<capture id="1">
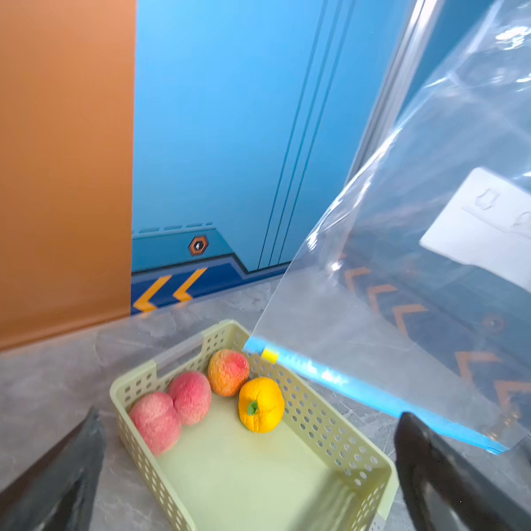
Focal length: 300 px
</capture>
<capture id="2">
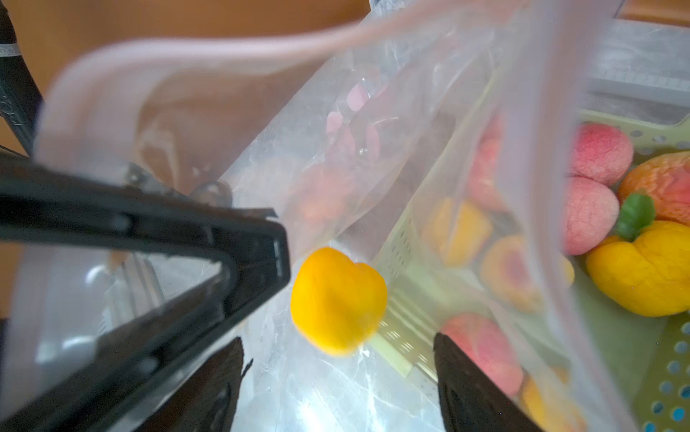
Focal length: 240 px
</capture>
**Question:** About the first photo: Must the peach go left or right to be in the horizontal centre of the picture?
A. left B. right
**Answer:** B

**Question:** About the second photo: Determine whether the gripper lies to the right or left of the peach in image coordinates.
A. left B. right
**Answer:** A

